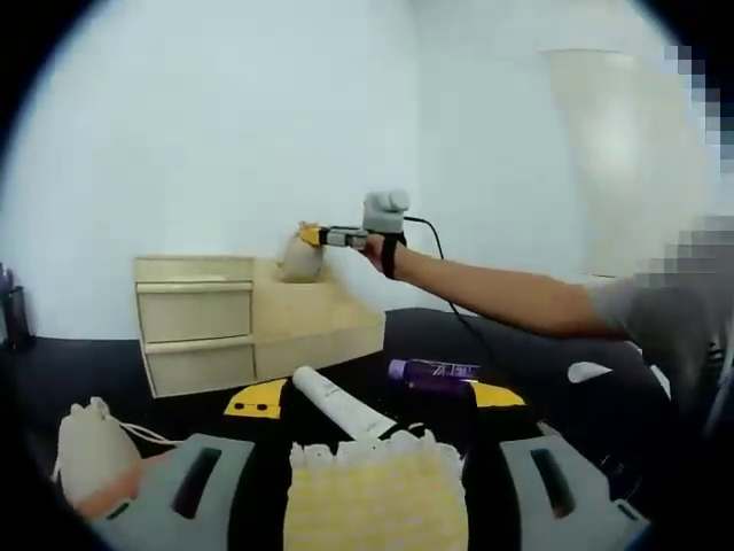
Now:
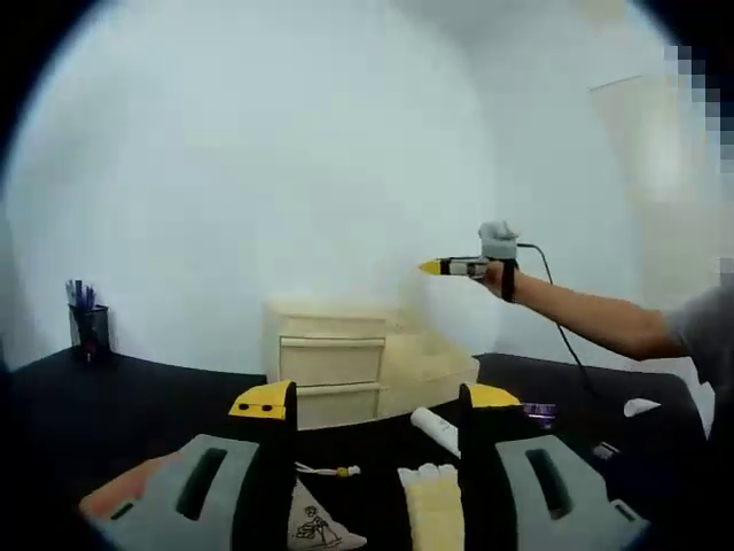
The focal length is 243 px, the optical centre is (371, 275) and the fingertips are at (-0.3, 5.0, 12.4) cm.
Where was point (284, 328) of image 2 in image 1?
[140, 273]
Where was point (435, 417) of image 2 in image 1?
[321, 379]
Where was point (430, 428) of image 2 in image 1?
[313, 392]
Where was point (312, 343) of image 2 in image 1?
[168, 289]
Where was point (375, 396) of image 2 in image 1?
[251, 354]
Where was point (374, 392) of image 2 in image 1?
[248, 348]
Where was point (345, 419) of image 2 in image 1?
[214, 383]
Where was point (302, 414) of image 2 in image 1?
[159, 377]
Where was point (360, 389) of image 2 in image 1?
[229, 345]
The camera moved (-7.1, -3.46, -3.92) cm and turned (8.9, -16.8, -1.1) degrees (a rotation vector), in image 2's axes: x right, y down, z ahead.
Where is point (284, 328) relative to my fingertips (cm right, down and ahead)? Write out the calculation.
In image 1: (140, 273)
Lens distortion: too large to triangulate
Depth by eye ≈ 24.1 cm
Right of the camera ≈ -9.2 cm
Down from the camera ≈ 5.7 cm
From the fingertips = (right, down, depth) - fingertips = (-9.2, 5.7, 24.1) - (-0.3, 5.0, 12.4) = (-8.9, 0.7, 11.7) cm
If I closed now, would that point be between the fingertips? no
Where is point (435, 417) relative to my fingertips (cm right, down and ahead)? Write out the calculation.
In image 1: (321, 379)
Lens distortion: too large to triangulate
Depth by eye ≈ 25.9 cm
Right of the camera ≈ 7.9 cm
Down from the camera ≈ 17.8 cm
From the fingertips = (right, down, depth) - fingertips = (7.9, 17.8, 25.9) - (-0.3, 5.0, 12.4) = (8.2, 12.8, 13.5) cm
If I closed now, would that point be between the fingertips? no
